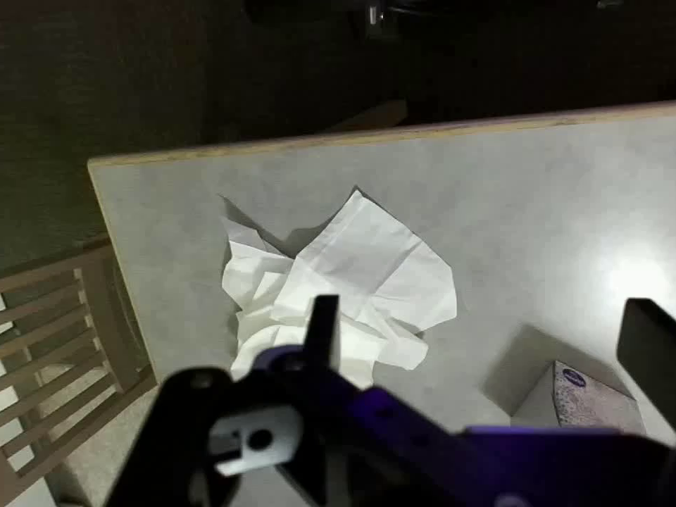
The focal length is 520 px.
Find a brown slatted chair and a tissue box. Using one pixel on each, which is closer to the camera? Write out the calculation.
Brown slatted chair: at (108, 332), depth ≈ 120.0 cm
Tissue box: at (592, 398), depth ≈ 60.0 cm
Comparison: 60.0 < 120.0
Answer: tissue box
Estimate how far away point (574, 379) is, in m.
0.625
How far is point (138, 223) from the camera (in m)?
0.739
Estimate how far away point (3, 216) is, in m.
1.859
